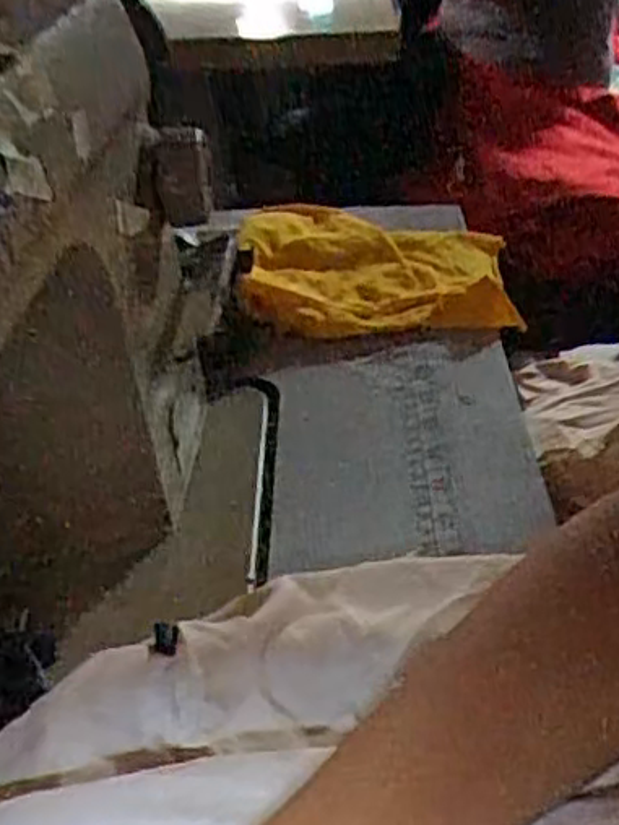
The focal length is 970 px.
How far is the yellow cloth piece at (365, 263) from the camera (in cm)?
60.5
